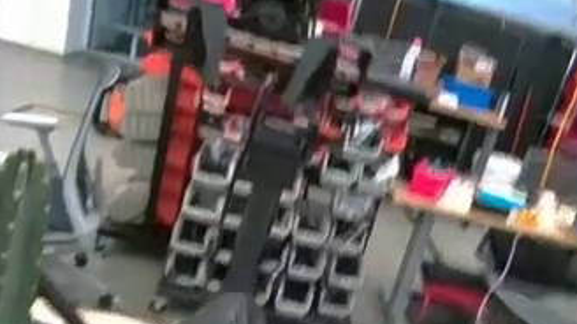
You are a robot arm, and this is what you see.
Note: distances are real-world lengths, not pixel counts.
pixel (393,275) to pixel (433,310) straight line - 57 cm
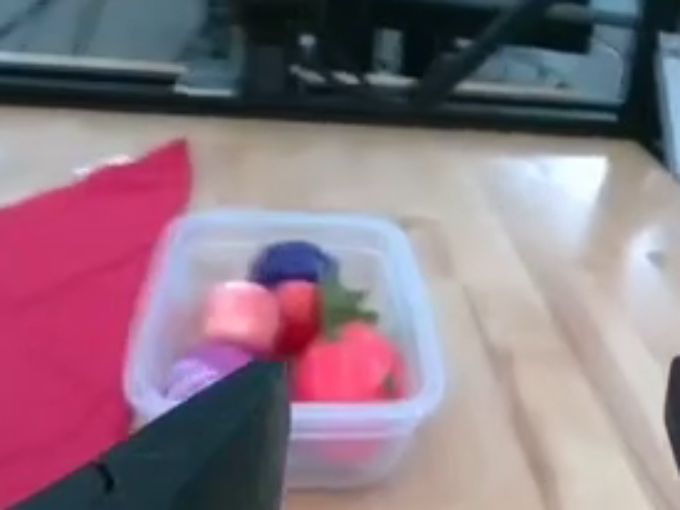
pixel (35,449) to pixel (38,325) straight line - 10 cm
